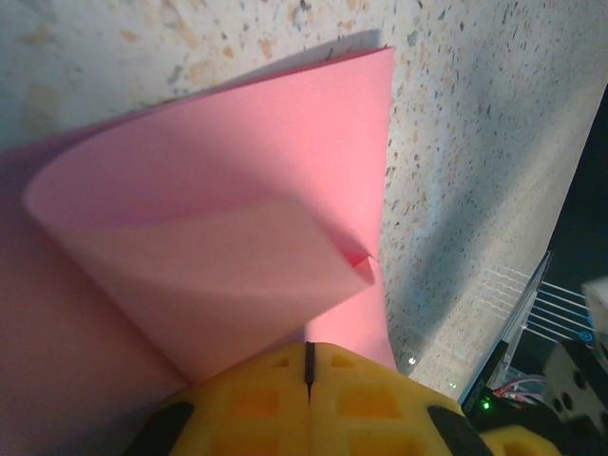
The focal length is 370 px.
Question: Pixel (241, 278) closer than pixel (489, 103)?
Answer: Yes

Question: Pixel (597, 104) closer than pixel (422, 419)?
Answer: No

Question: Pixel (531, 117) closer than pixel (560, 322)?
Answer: Yes

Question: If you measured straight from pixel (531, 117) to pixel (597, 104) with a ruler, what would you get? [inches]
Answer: They're about 11 in apart.

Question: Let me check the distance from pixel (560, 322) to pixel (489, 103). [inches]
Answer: Approximately 25 in.

